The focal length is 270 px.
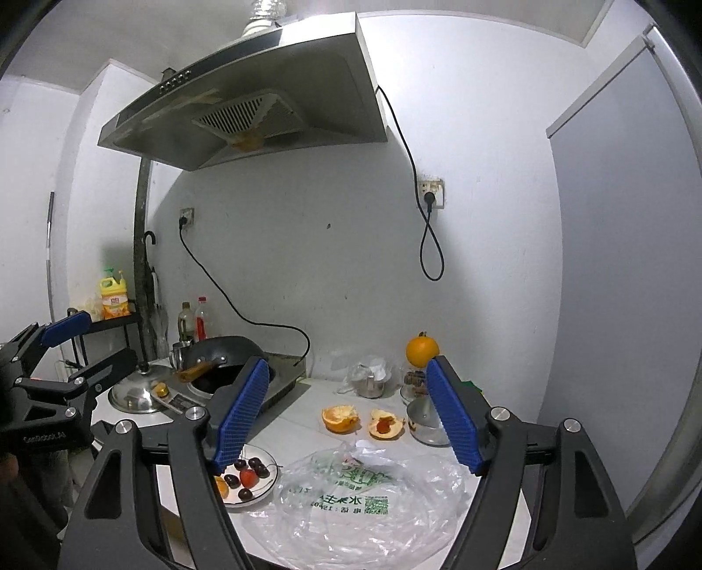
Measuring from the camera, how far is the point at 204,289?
3.403ft

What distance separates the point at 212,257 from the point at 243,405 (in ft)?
3.525

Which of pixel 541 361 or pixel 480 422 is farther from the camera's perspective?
pixel 541 361

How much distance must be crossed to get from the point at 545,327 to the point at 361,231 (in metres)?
0.717

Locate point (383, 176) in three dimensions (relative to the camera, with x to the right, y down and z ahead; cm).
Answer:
(11.9, -35.9, 82.9)

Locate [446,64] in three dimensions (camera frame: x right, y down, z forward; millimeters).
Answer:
(381, -850, 720)

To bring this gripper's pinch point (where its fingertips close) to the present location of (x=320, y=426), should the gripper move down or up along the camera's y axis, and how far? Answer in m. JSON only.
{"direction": "down", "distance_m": 0.328}

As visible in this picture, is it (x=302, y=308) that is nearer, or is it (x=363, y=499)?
(x=363, y=499)

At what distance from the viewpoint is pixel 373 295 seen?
2.854 ft

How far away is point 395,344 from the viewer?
34.03 inches

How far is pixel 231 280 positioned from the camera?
3.273 ft

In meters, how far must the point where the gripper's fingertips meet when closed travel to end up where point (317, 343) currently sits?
0.825

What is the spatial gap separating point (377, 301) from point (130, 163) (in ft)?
4.640

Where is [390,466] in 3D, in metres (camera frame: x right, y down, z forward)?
(0.080, 0.335, 0.416)

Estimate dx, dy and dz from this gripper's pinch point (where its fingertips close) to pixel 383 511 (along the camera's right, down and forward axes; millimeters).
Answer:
(62, 354, 215)

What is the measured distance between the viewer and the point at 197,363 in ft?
2.263

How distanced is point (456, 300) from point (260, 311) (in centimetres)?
69.4

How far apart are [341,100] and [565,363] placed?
874 mm

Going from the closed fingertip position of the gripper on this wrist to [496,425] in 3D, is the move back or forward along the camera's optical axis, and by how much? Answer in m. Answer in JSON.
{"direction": "back", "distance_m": 0.059}

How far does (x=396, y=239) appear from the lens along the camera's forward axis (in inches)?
32.97

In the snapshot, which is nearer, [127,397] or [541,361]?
[127,397]

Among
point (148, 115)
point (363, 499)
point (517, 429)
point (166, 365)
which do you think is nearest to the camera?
point (517, 429)

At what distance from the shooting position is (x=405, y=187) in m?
0.816

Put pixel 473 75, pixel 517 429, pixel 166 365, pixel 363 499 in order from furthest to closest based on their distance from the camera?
pixel 166 365 > pixel 473 75 > pixel 363 499 > pixel 517 429

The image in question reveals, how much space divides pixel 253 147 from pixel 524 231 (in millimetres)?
923

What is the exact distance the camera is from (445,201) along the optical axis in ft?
2.590

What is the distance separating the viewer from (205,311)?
37.77 inches
